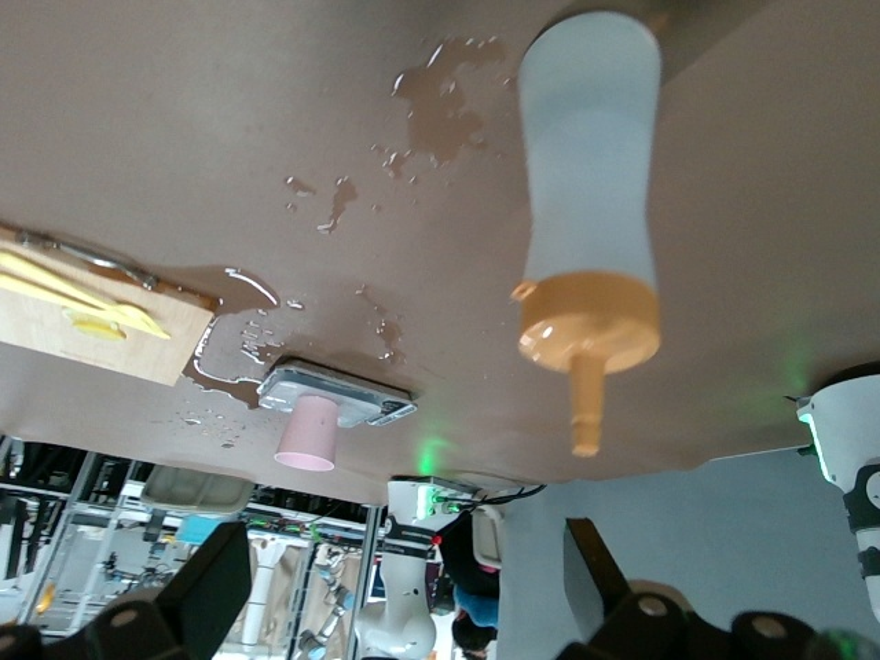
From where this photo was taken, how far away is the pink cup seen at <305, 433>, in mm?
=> approx. 664 mm
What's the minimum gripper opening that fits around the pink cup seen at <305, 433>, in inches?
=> approx. 2.5 in
